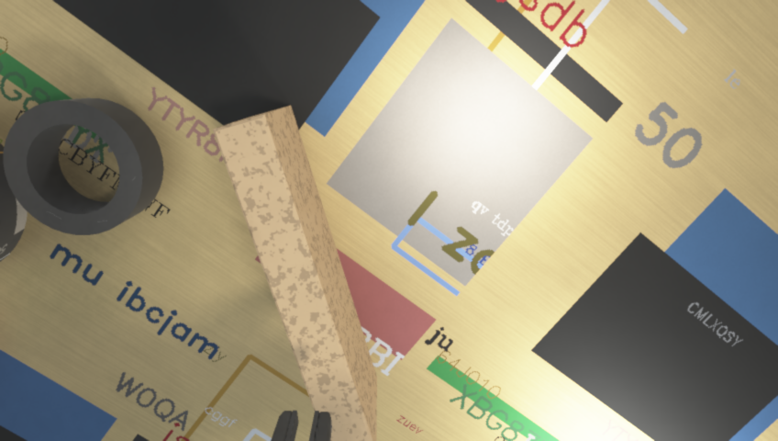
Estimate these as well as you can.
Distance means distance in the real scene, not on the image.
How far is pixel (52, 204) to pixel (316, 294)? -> 4.1 inches
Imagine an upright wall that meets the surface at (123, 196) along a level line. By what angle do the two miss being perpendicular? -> 0°
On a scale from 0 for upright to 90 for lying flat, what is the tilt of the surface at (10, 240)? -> 6°
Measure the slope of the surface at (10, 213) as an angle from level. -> 84°
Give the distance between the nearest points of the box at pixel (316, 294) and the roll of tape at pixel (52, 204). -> 1.5 inches
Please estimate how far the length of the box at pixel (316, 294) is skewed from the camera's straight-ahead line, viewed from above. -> 12°
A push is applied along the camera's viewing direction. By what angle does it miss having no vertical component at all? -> 75°
